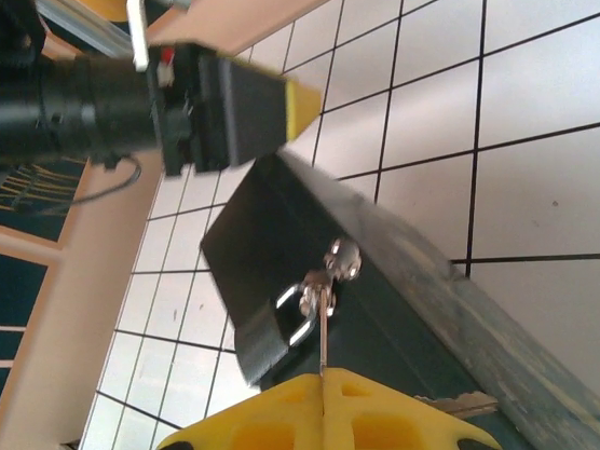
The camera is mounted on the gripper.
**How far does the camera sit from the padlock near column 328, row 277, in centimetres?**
Depth: 18.1 cm.

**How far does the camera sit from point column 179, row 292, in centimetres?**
Depth: 62.1 cm.

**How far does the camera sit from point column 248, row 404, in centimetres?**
Depth: 7.5 cm.

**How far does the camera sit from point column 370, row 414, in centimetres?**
Depth: 7.0 cm.

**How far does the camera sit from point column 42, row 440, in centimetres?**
Depth: 69.7 cm.

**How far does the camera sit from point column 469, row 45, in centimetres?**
Depth: 41.2 cm.

